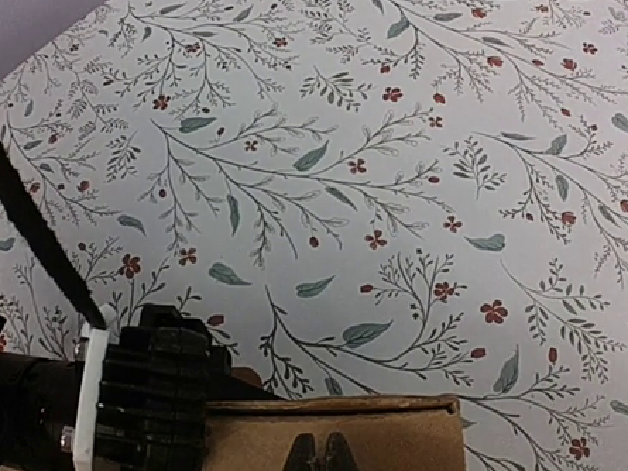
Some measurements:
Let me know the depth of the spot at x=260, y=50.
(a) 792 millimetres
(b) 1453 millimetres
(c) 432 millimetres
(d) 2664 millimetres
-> c
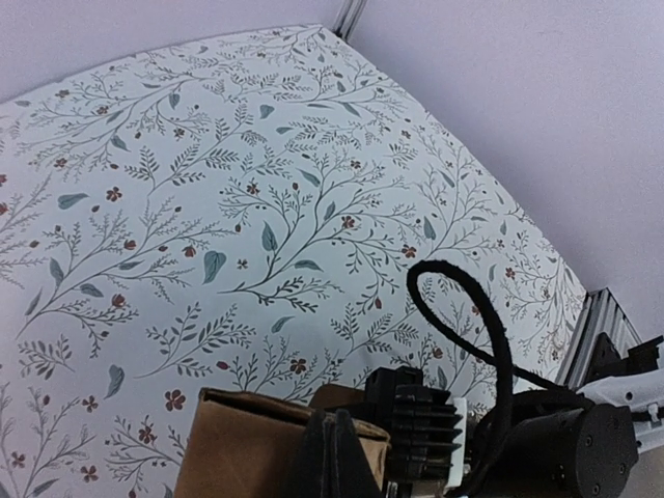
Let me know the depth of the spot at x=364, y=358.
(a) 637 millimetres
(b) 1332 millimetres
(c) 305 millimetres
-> c
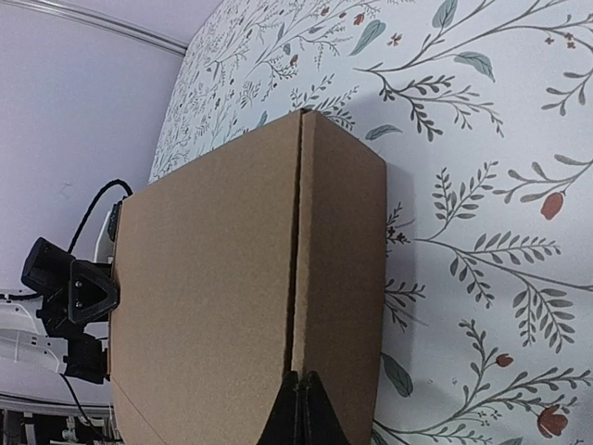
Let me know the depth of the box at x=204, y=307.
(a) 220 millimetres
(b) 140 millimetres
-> b
